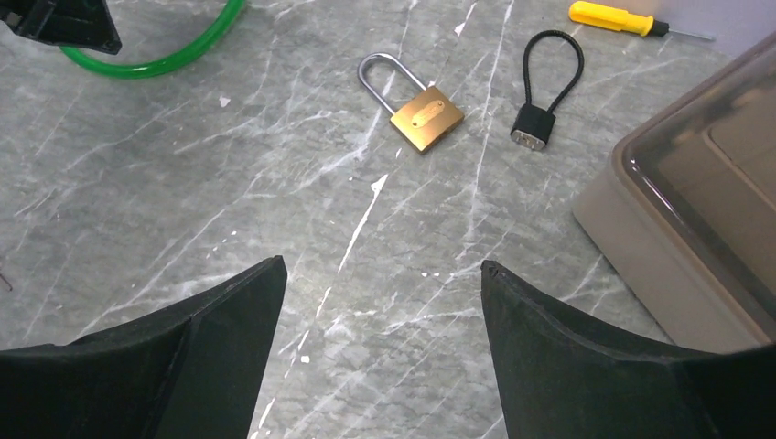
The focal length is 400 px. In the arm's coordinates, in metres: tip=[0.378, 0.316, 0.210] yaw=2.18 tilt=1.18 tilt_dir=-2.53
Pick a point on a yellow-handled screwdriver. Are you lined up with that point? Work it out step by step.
Yellow-handled screwdriver: pixel (631, 20)
Spot straight below the gripper: (394, 310)
Offset right in the image ≈ 0.245 m
Offset up in the image ≈ 0.288 m
Image right, in the arm's axes = (cos(yaw), sin(yaw)) = (cos(2.18), sin(2.18)) = (-0.572, 0.820)
Image up, in the arm's axes = (-sin(yaw), cos(yaw)) = (-0.820, -0.572)
Move = offset right × image right + offset up × image up = 0.245 × (-0.572, 0.820) + 0.288 × (-0.820, -0.572) = (-0.376, 0.036) m
Target = tip + move = (0.378, 0.316) + (-0.376, 0.036) = (0.002, 0.352) m
Length of the move = √((-0.376)² + 0.036²) = 0.378 m
Lined up (within 0.02 m)? 0.378 ≥ 0.02, so no
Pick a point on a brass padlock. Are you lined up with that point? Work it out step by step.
Brass padlock: pixel (429, 116)
Spot straight below the gripper: (394, 310)
Offset right in the image ≈ 0.033 m
Offset up in the image ≈ 0.175 m
Image right, in the arm's axes = (cos(yaw), sin(yaw)) = (cos(2.18), sin(2.18)) = (-0.572, 0.820)
Image up, in the arm's axes = (-sin(yaw), cos(yaw)) = (-0.820, -0.572)
Move = offset right × image right + offset up × image up = 0.033 × (-0.572, 0.820) + 0.175 × (-0.820, -0.572) = (-0.162, -0.073) m
Target = tip + move = (0.378, 0.316) + (-0.162, -0.073) = (0.216, 0.243) m
Length of the move = √((-0.162)² + (-0.073)²) = 0.178 m
Lined up (within 0.02 m)? 0.178 ≥ 0.02, so no
